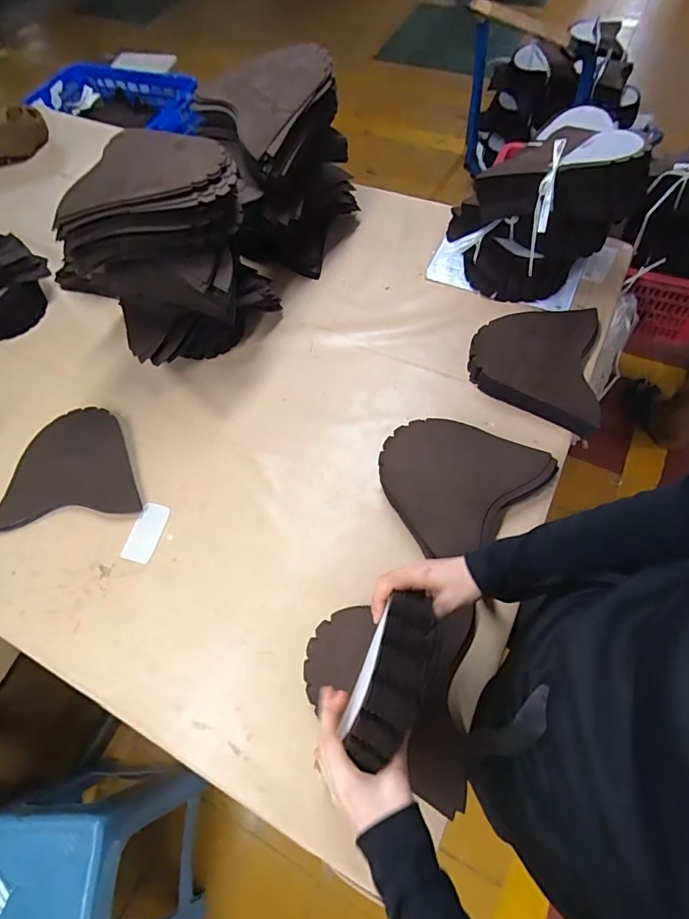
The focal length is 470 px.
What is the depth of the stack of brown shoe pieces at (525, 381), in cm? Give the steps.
Endpoints: (468, 353), (591, 353)
Real span ≈ 22.5 cm
Span in pixels = 591 - 468 = 123 px
Distance from the camera = focal length × real span / span in pixels = 470 × 22.5 / 123 = 86.0 cm
